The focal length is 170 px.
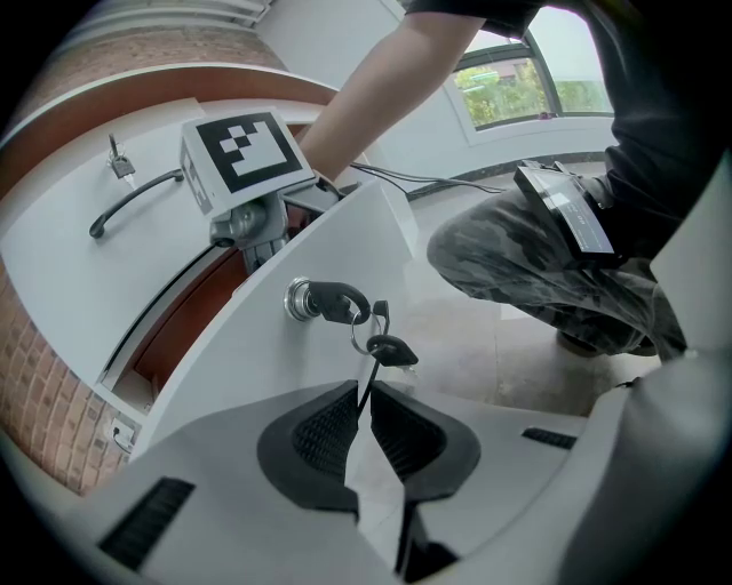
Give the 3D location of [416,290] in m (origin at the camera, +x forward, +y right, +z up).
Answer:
(0.625, 0.191, 0.014)

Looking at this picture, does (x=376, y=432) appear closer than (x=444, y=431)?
No

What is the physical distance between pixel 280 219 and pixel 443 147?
1.74 meters

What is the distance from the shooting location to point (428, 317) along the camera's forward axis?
20.38 inches

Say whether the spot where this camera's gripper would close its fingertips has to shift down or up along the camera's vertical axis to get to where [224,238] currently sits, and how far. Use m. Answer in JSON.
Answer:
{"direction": "up", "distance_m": 0.097}

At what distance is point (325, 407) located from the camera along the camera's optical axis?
70 millimetres

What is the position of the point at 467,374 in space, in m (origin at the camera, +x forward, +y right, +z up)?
(0.344, 0.234, -0.183)

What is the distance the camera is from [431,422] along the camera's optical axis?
57 mm

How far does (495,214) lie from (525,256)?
0.210ft

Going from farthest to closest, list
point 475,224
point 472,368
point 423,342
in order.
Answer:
point 423,342 > point 472,368 > point 475,224

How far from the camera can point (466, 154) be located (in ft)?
3.61

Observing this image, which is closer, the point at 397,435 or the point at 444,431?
the point at 444,431

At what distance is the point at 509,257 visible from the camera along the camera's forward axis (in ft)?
0.57

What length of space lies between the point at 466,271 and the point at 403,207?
795 millimetres

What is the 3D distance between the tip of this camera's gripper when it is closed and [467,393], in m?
0.34

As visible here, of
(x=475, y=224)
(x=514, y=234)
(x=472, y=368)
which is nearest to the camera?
(x=514, y=234)

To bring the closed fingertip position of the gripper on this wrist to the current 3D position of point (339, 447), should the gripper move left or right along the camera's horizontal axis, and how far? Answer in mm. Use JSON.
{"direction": "left", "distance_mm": 22}

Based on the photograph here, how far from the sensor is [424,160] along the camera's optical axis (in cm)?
126.6

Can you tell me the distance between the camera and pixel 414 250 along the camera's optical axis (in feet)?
2.75

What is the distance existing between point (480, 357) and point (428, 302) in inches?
9.78

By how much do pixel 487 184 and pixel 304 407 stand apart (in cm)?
170.5

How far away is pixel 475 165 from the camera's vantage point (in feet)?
3.71

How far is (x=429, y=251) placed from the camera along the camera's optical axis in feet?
0.98

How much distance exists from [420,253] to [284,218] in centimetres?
78.6

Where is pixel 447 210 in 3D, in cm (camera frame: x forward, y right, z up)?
(104.4, 56.0, 57.2)

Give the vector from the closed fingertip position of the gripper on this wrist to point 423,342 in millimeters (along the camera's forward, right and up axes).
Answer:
(354, 156, -81)
